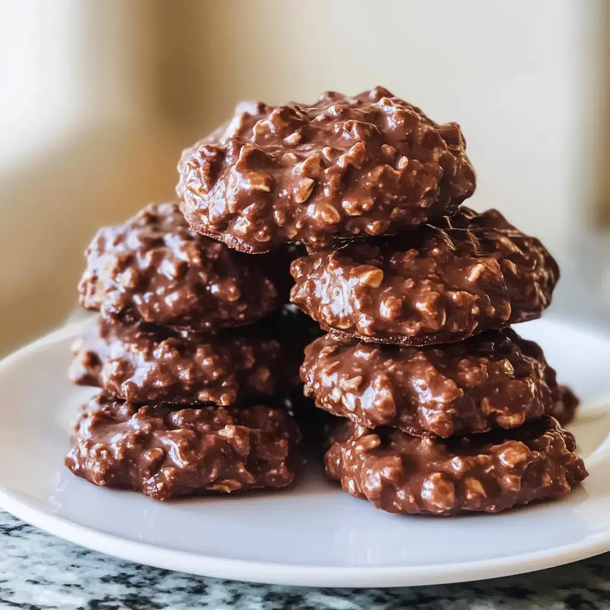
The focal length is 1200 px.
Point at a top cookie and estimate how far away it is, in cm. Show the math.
Pixel: (324, 173)
Opposite edges: (177, 187), (465, 155)
Size in the image = √((465 - 177)² + (187 - 155)²) = 290 px
Real size ≈ 6.6 cm
Distance from the camera = focal length × real size / size in the image = 1200 × 6.6 / 290 = 27.3 cm
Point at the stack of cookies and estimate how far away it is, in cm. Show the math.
Pixel: (359, 288)
Opposite edges: (81, 292), (538, 347)
Size in the image = √((538 - 81)² + (347 - 292)²) = 460 px
Real size ≈ 10.8 cm
Distance from the camera = focal length × real size / size in the image = 1200 × 10.8 / 460 = 28.2 cm
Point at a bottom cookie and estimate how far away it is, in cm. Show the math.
Pixel: (454, 467)
Opposite edges: (326, 467), (584, 467)
Size in the image = 584 - 326 = 258 px
Real size ≈ 5.8 cm
Distance from the camera = focal length × real size / size in the image = 1200 × 5.8 / 258 = 27.0 cm
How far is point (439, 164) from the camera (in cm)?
27.4
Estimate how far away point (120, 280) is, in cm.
30.2
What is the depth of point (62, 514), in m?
0.265
